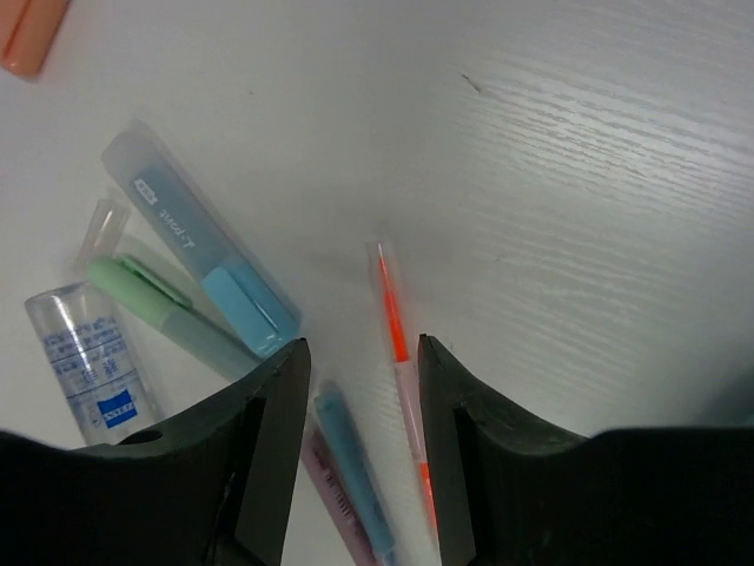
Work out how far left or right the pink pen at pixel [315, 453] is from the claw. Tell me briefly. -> 1.0 in left, more or less.
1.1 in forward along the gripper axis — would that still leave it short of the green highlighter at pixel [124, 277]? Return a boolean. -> true
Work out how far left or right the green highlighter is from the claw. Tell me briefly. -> 4.3 in left, approximately.
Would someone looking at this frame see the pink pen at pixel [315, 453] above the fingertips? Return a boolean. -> False.
